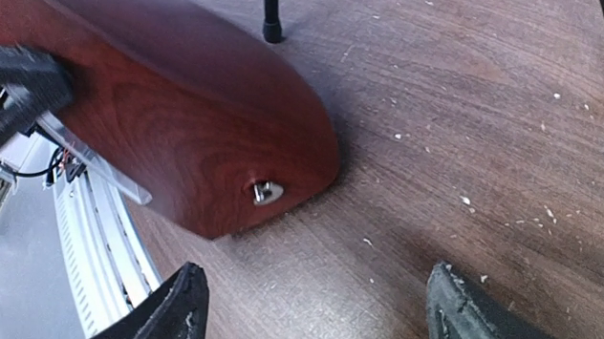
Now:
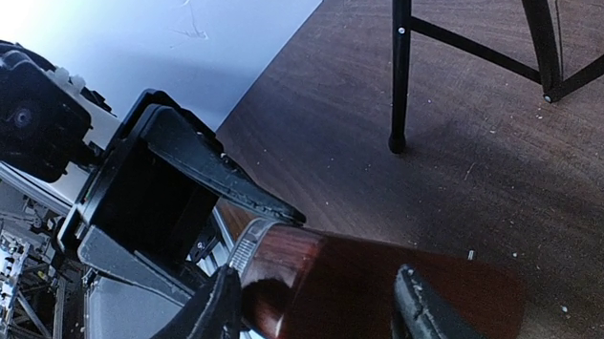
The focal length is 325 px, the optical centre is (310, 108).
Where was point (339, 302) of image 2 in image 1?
moved
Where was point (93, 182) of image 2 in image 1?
moved
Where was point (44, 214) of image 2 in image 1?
out of view
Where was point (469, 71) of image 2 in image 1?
out of view
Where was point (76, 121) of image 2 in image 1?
moved
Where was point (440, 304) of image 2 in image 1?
on the gripper
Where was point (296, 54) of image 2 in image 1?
out of view
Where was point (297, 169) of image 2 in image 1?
hidden
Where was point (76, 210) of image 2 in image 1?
moved
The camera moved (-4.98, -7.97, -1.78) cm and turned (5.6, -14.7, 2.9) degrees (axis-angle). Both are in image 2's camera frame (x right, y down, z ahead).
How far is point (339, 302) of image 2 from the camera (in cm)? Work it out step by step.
In image 1: it moved, so can't triangulate
Estimated depth ~ 8.1 cm
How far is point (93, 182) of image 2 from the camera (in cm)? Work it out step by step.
In image 1: it moved, so can't triangulate
Estimated depth ~ 13.2 cm
